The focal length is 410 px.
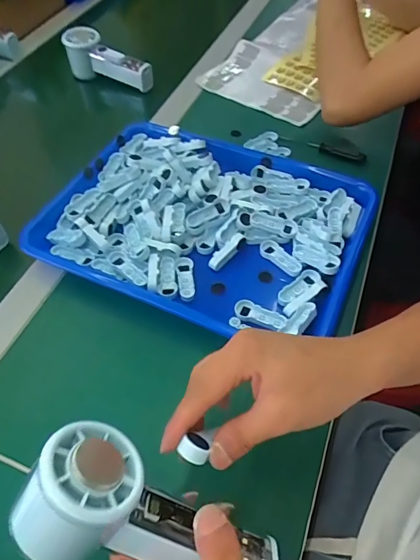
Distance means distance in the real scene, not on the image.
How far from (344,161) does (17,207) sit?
938mm

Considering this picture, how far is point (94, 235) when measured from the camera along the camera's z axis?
432mm

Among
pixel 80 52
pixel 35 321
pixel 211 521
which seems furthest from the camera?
pixel 80 52

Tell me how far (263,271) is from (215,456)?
22.4 centimetres

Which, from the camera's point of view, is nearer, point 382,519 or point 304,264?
point 382,519

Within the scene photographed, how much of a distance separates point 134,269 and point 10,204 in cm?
88.2

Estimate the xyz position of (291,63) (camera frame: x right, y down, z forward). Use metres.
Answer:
(0.122, -0.323, 0.618)

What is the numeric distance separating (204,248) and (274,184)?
0.377 ft

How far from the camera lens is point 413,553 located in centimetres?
31.9

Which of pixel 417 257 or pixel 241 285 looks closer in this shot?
pixel 241 285

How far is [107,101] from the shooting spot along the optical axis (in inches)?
26.43

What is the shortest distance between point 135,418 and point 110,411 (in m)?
0.02

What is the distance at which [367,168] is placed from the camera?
521 mm

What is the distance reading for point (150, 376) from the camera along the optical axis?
396mm

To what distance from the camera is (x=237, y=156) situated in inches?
20.06

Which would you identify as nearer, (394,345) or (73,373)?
(394,345)

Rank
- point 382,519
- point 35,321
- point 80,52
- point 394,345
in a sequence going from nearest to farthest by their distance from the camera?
point 394,345
point 382,519
point 35,321
point 80,52

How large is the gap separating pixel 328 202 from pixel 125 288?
0.24 m

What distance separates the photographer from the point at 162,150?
1.627 feet

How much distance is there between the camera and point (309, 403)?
24.4 centimetres

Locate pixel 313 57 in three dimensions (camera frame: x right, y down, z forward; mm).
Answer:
(153, -328, 611)

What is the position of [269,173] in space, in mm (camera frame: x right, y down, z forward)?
(70, -126, 488)

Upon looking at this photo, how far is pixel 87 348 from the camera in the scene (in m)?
0.40
